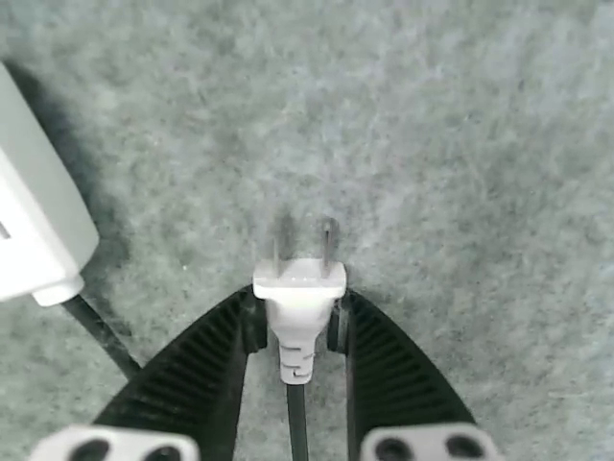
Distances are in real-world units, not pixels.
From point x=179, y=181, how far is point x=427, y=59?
6.9 cm.

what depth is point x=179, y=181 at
11.4 cm.

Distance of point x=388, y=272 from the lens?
12.8 cm.

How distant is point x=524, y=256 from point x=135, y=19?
12.1 cm.

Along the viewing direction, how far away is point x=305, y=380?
13.3 cm.

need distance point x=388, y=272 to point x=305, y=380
4.2 cm.

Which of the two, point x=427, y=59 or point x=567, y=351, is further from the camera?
Point x=567, y=351.

